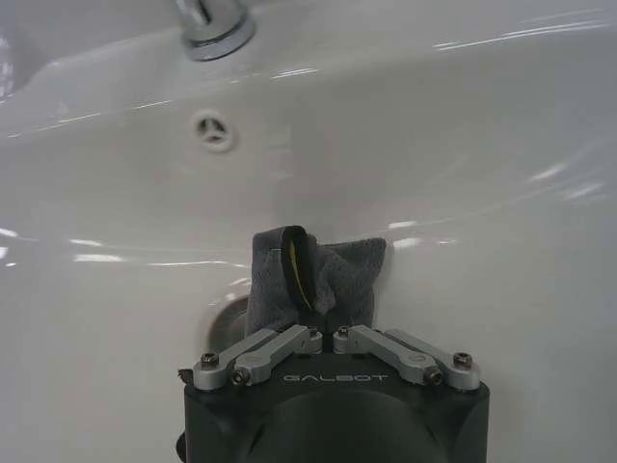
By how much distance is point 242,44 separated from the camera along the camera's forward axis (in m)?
0.236

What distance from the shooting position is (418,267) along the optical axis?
0.766ft

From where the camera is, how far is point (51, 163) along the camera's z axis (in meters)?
0.271

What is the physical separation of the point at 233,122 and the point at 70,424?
0.793 feet

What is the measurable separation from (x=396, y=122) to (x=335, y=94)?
37 mm

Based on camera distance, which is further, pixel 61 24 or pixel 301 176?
pixel 61 24

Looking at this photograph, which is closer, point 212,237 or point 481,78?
point 481,78

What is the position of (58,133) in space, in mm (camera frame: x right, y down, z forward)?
(-168, -69, 258)

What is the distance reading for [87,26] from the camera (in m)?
0.289

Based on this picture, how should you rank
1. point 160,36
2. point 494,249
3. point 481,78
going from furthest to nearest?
point 160,36 → point 494,249 → point 481,78

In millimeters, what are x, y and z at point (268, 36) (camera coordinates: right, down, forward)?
(-22, -123, 233)

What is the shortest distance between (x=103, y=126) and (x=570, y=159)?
28.5cm

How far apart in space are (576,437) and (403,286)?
0.110 metres

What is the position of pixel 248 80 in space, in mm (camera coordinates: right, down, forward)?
(-32, -88, 216)

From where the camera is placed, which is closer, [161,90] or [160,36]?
[161,90]

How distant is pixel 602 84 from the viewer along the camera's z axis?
0.578ft

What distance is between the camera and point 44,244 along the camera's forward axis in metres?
0.309

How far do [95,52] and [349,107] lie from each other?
8.88 inches

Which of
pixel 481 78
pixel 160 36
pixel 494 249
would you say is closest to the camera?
pixel 481 78

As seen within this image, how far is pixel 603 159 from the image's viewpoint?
0.204m

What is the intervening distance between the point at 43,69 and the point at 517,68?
1.130 feet

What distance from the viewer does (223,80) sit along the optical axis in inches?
8.75

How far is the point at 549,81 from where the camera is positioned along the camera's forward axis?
0.181 metres
